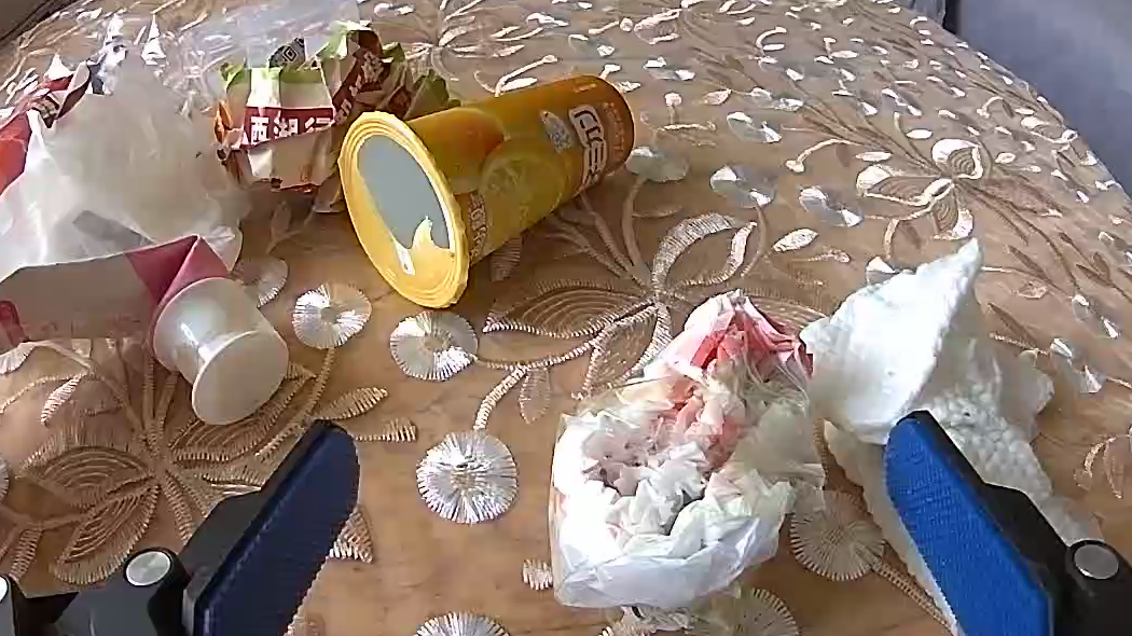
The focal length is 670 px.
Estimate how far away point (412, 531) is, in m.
0.134
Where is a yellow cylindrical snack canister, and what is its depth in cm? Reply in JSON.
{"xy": [440, 187], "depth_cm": 15.5}
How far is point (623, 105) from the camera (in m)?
0.220
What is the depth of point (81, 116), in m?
0.147
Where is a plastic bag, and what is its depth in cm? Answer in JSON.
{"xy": [128, 173], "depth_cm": 15.9}
